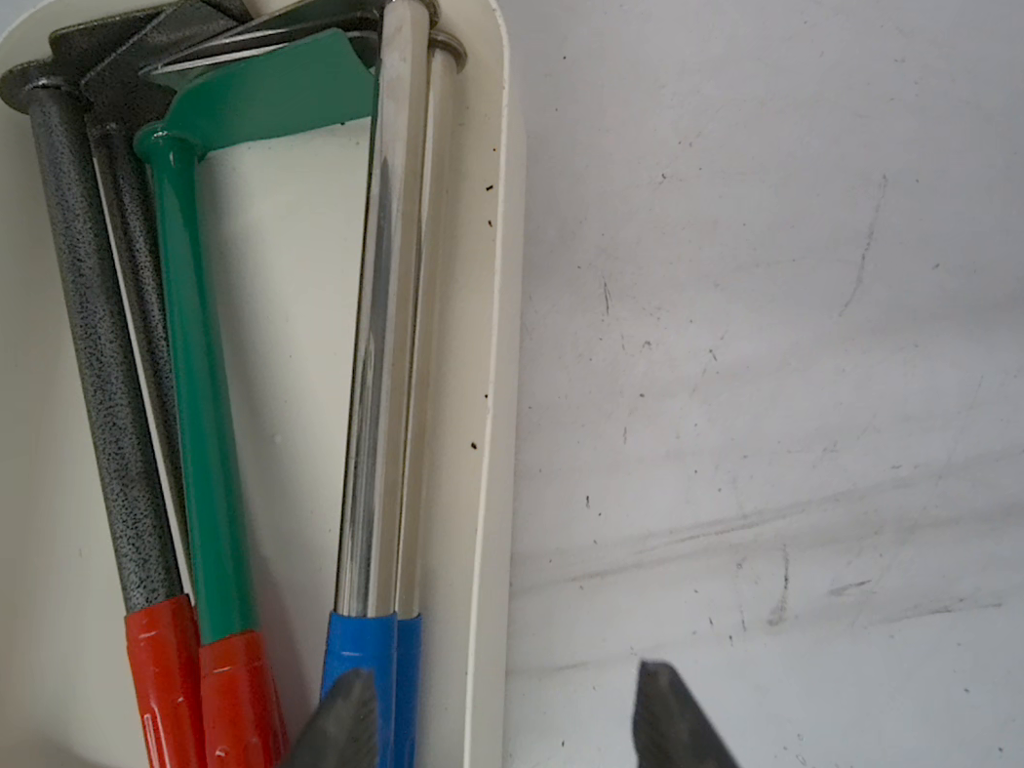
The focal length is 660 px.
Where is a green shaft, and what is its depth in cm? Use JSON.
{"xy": [207, 435], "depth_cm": 28.8}
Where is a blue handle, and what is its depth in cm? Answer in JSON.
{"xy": [363, 638], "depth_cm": 24.0}
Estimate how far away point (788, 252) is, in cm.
29.3
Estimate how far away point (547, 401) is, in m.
0.301
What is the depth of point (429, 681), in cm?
28.4
